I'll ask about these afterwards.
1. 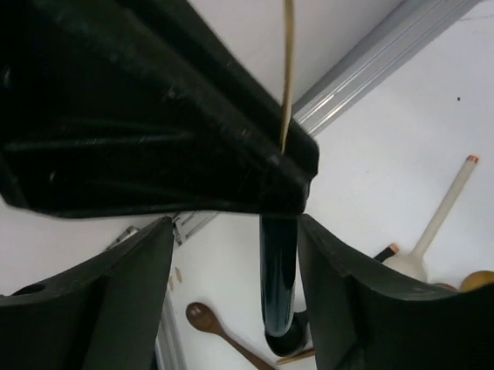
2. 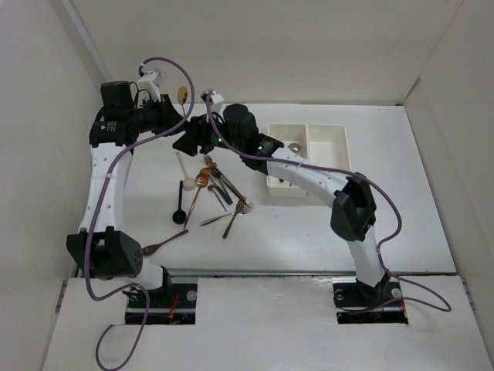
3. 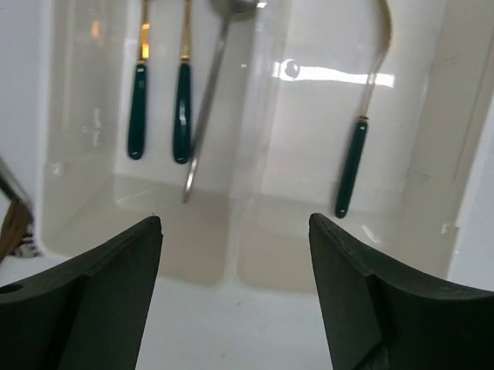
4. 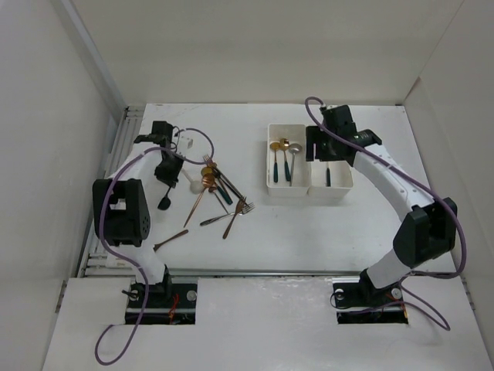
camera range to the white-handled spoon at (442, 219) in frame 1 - 361 mm
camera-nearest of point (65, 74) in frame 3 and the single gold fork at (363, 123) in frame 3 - point (65, 74) in frame 3
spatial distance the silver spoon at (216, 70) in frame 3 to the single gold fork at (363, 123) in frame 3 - 132 mm
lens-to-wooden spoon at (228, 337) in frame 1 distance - 442 mm
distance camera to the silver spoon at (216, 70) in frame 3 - 293 mm
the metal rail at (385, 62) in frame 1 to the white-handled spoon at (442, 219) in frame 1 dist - 261 mm
